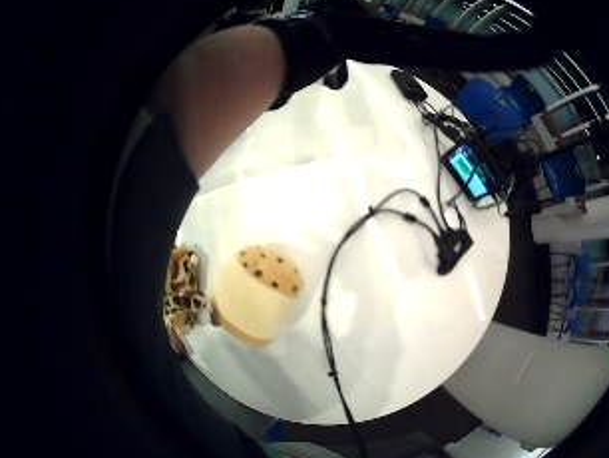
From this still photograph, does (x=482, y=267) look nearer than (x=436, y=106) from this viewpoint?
Yes

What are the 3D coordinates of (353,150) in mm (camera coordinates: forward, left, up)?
(268, -81, 145)

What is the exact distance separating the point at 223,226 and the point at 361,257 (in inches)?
9.43

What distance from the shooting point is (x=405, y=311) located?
0.693ft

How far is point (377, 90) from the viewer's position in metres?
0.30

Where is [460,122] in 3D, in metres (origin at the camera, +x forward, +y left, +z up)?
(0.224, -0.381, 0.304)

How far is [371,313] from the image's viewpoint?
22.2cm

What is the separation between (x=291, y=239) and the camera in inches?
10.03

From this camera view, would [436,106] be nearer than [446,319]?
No

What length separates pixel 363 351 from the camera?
21.3cm

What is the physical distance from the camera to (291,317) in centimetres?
23.8

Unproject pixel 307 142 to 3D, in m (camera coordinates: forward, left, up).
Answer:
(0.282, 0.005, 0.160)

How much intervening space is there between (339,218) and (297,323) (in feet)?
0.60

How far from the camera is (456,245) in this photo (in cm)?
19.5

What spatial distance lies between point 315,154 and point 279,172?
0.230ft

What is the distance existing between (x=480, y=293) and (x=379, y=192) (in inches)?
12.77

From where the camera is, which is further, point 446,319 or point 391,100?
point 391,100

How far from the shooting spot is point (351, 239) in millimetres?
245

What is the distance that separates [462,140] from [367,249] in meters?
0.28

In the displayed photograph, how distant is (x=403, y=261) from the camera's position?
0.740ft

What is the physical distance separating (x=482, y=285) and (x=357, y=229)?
0.32 m
